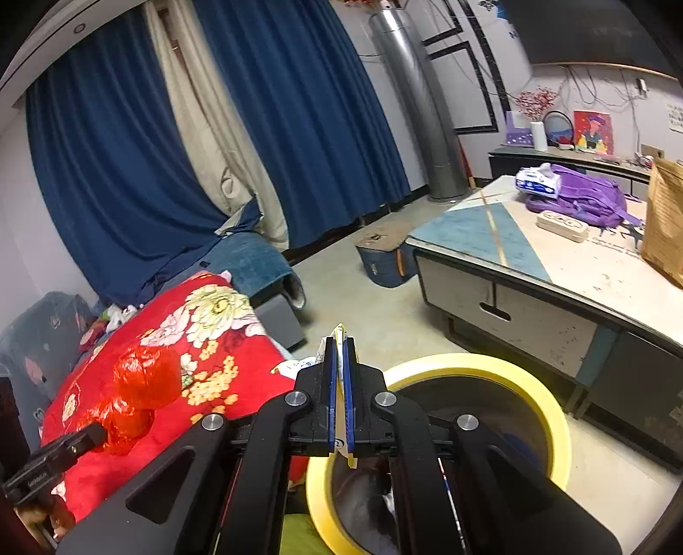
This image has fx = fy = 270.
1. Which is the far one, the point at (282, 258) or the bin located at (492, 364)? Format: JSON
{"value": "point at (282, 258)"}
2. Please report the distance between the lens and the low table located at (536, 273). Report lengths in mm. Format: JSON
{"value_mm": 451}
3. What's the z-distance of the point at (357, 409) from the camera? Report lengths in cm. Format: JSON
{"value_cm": 7.4}
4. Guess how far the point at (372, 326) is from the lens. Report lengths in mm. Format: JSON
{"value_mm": 1161}
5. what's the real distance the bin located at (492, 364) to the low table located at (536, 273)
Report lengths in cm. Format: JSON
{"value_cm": 32.6}
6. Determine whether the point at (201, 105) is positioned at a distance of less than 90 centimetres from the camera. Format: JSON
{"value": false}
